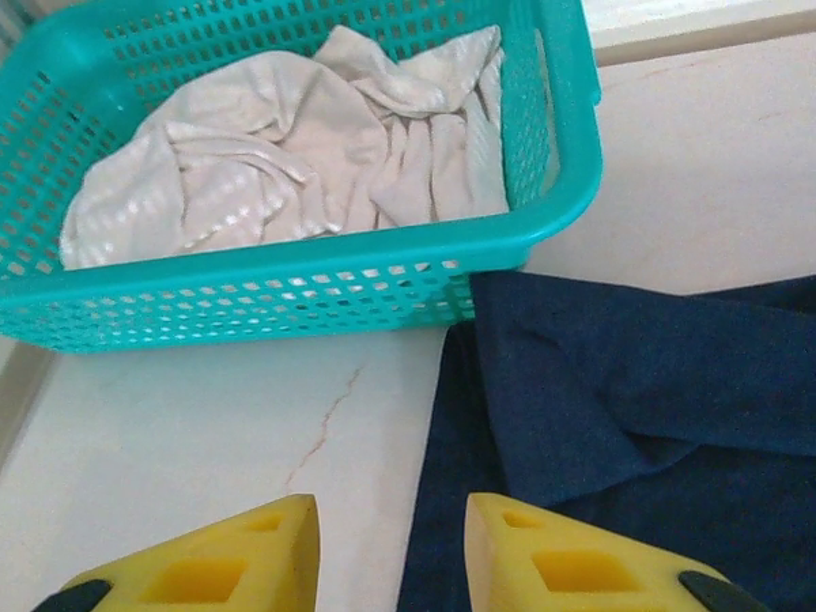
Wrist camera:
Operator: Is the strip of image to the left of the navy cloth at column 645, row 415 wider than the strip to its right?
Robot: yes
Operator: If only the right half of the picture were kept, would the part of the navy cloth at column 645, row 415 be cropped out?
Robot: no
